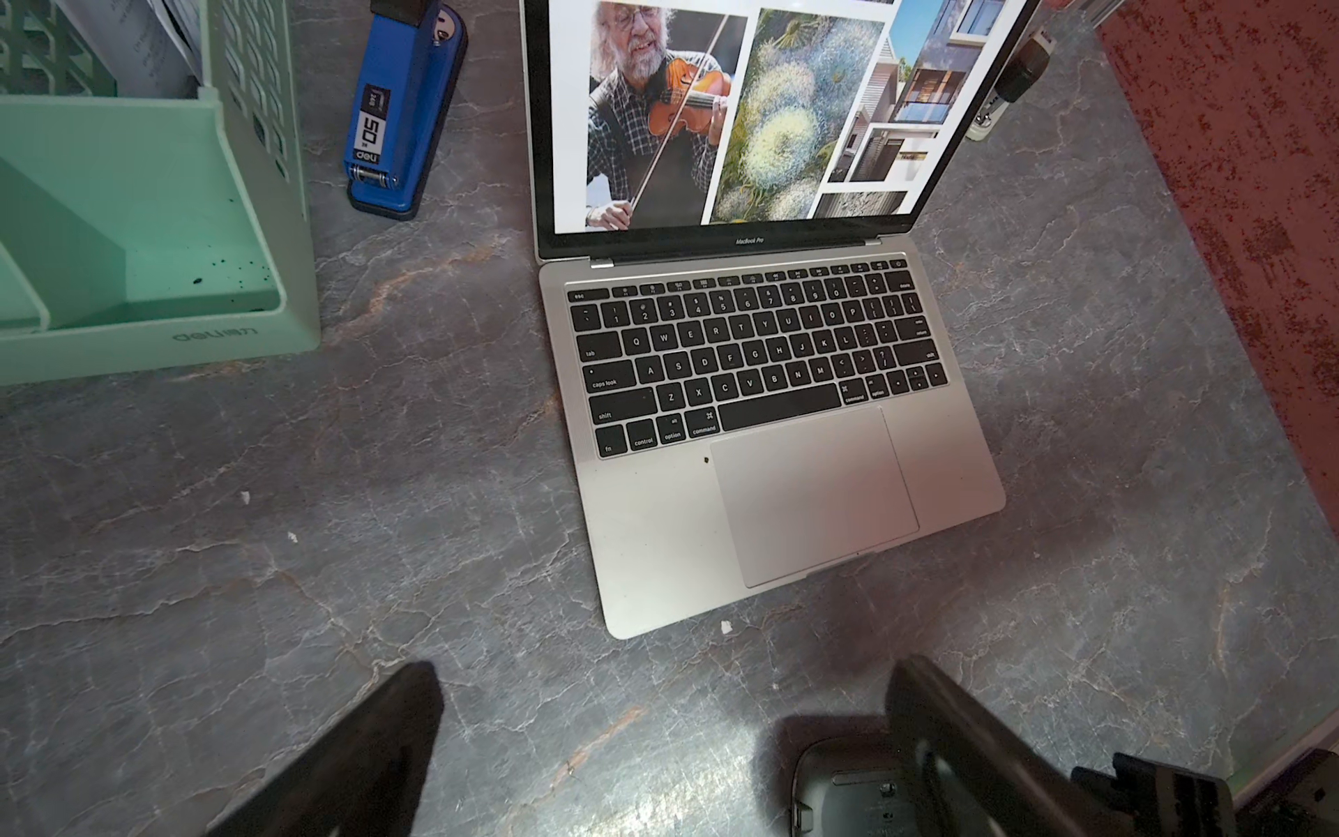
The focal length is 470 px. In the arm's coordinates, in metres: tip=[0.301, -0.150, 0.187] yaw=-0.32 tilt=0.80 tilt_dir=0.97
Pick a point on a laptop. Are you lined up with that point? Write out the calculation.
Laptop: pixel (746, 137)
Spot straight below the gripper: (576, 608)
Error right in the picture ≈ 0.079 m
Error up in the picture ≈ 0.250 m
Picture right, in the arm's axes = (cos(yaw), sin(yaw)) = (cos(-0.32), sin(-0.32)) = (0.949, -0.315)
Picture up, in the arm's axes = (-sin(yaw), cos(yaw)) = (0.315, 0.949)
Move = error right × picture right + error up × picture up = 0.079 × (0.949, -0.315) + 0.250 × (0.315, 0.949) = (0.154, 0.212) m
Target = tip + move = (0.301, -0.150) + (0.154, 0.212) = (0.455, 0.062) m
Distance to move = √(0.154² + 0.212²) = 0.262 m
Lined up (within 0.02 m)? 0.262 ≥ 0.02, so no
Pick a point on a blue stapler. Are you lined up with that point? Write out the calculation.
Blue stapler: pixel (415, 39)
Spot straight below the gripper: (576, 608)
Error right in the picture ≈ -0.110 m
Error up in the picture ≈ 0.286 m
Picture right, in the arm's axes = (cos(yaw), sin(yaw)) = (cos(-0.32), sin(-0.32)) = (0.949, -0.315)
Picture up, in the arm's axes = (-sin(yaw), cos(yaw)) = (0.315, 0.949)
Move = error right × picture right + error up × picture up = -0.110 × (0.949, -0.315) + 0.286 × (0.315, 0.949) = (-0.014, 0.306) m
Target = tip + move = (0.301, -0.150) + (-0.014, 0.306) = (0.287, 0.156) m
Distance to move = √((-0.014)² + 0.306²) = 0.306 m
Lined up (within 0.02 m)? 0.306 ≥ 0.02, so no
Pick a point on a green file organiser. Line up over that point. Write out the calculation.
Green file organiser: pixel (155, 236)
Spot straight below the gripper: (576, 608)
Error right in the picture ≈ -0.219 m
Error up in the picture ≈ 0.170 m
Picture right, in the arm's axes = (cos(yaw), sin(yaw)) = (cos(-0.32), sin(-0.32)) = (0.949, -0.315)
Picture up, in the arm's axes = (-sin(yaw), cos(yaw)) = (0.315, 0.949)
Move = error right × picture right + error up × picture up = -0.219 × (0.949, -0.315) + 0.170 × (0.315, 0.949) = (-0.154, 0.230) m
Target = tip + move = (0.301, -0.150) + (-0.154, 0.230) = (0.147, 0.080) m
Distance to move = √((-0.154)² + 0.230²) = 0.277 m
Lined up before moving (within 0.02 m)? 0.277 ≥ 0.02, so no
